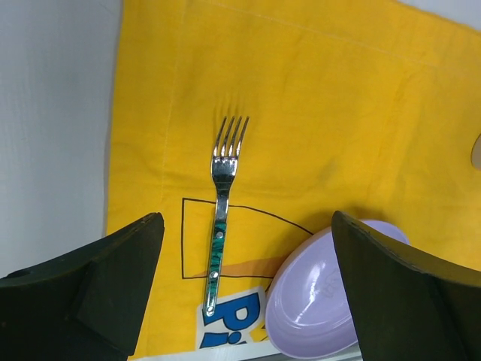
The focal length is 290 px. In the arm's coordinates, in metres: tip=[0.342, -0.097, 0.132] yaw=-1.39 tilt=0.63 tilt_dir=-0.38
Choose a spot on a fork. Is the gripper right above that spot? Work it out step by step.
Fork: pixel (222, 168)
Going straight down, the gripper lands at: (199, 160)
Offset right in the picture ~ 0.020 m
Offset up in the picture ~ -0.010 m
Picture right, in the arm's axes = (cos(yaw), sin(yaw)) = (cos(-1.39), sin(-1.39)) = (0.180, -0.984)
Picture up, in the arm's axes = (-sin(yaw), cos(yaw)) = (0.984, 0.180)
Move = offset right * picture right + offset up * picture up = 0.020 * (0.180, -0.984) + (-0.010) * (0.984, 0.180) = (-0.006, -0.021) m
New position = tip + move = (0.342, -0.097) + (-0.006, -0.021) = (0.336, -0.118) m
Distance to move = sqrt((-0.006)**2 + (-0.021)**2) = 0.022 m
Lined up (within 0.02 m)? 0.022 >= 0.02, so no
